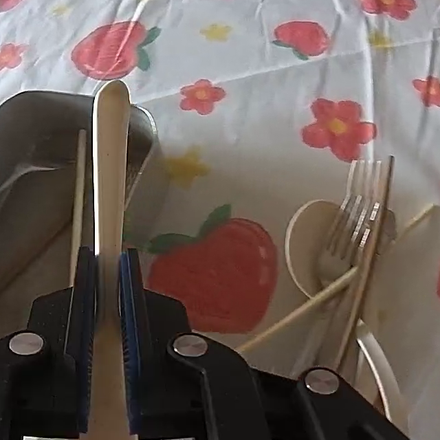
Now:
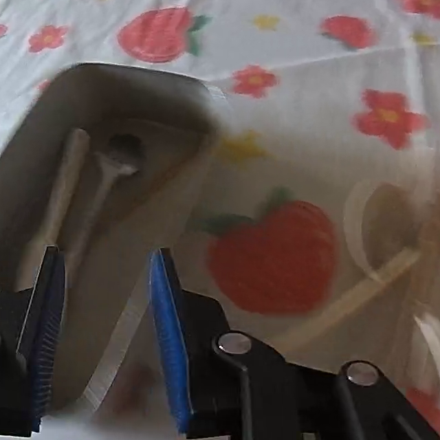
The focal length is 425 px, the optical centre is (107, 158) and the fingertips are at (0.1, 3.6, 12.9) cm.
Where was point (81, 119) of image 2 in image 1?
[28, 145]
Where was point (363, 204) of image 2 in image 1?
[306, 221]
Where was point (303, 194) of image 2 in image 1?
[246, 212]
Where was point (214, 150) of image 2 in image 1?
[157, 169]
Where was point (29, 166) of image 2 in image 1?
out of view
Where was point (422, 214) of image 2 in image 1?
[369, 229]
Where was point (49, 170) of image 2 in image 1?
[1, 194]
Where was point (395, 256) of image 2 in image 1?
[339, 272]
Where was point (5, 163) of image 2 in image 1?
out of view
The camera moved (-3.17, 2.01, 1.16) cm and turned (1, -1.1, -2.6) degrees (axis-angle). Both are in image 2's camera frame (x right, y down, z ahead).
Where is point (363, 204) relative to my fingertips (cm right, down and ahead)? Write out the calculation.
Match in image 1: (306, 221)
Lens distortion: too large to triangulate
Estimated depth ≈ 20.1 cm
Right of the camera ≈ 14.0 cm
Down from the camera ≈ 2.5 cm
From the fingertips = (right, down, depth) - fingertips = (14.0, 2.5, 20.1) - (0.1, 3.6, 12.9) = (13.9, -1.1, 7.2) cm
Between the fingers? no
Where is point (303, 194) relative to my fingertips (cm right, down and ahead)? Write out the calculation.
Match in image 1: (246, 212)
Lens distortion: too large to triangulate
Estimated depth ≈ 24.5 cm
Right of the camera ≈ 12.3 cm
Down from the camera ≈ 2.3 cm
From the fingertips = (right, down, depth) - fingertips = (12.3, 2.3, 24.5) - (0.1, 3.6, 12.9) = (12.2, -1.3, 11.6) cm
Between the fingers? no
